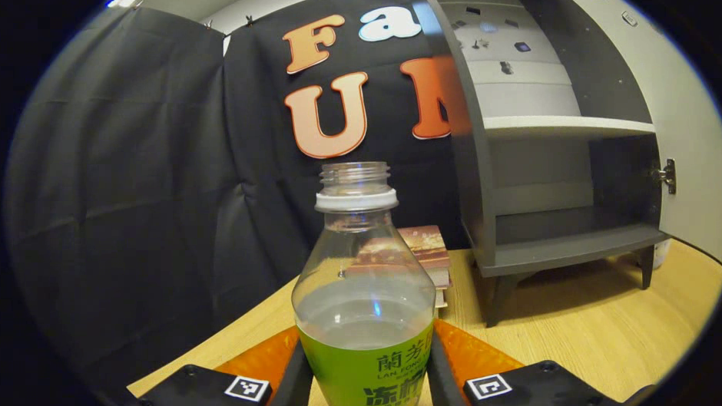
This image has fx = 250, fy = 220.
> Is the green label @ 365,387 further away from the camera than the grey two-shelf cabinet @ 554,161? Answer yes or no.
no
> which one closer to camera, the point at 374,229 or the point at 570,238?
point at 374,229
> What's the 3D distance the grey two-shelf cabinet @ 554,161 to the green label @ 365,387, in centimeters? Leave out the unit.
58.9
